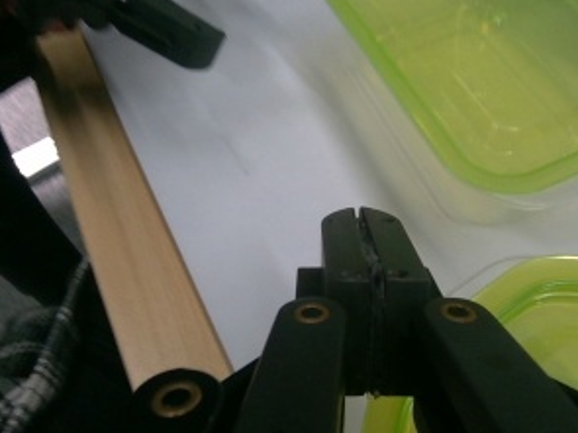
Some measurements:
Question: How much further from the camera does the spot at (363, 232) appear to be than the spot at (539, 394)?
Answer: 0.055m.

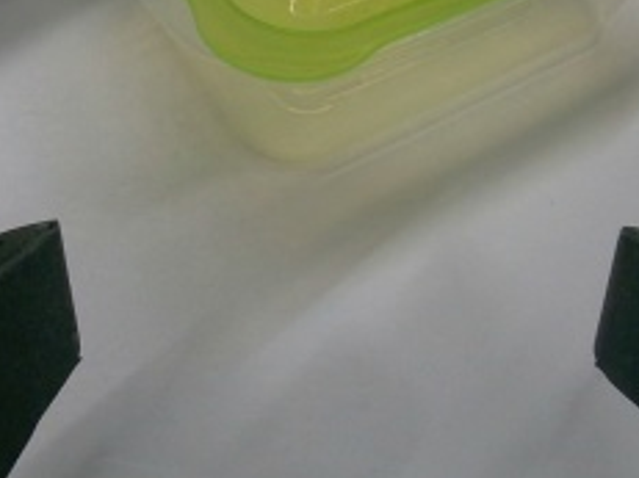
Question: How much further from the camera does the spot at (457, 48) appear to be than the spot at (247, 465)?
Answer: 0.068m.

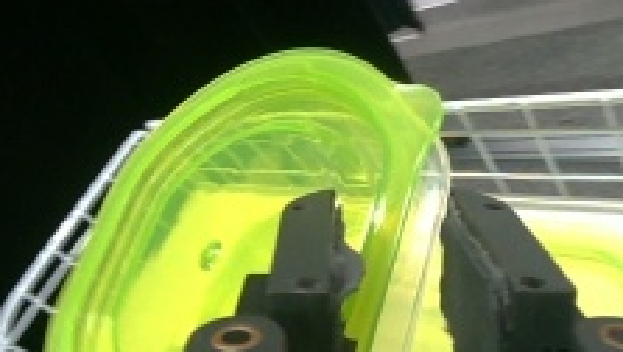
Question: How much further from the camera does the spot at (504, 20) appear to be than the spot at (146, 15)?
Answer: 0.356m.

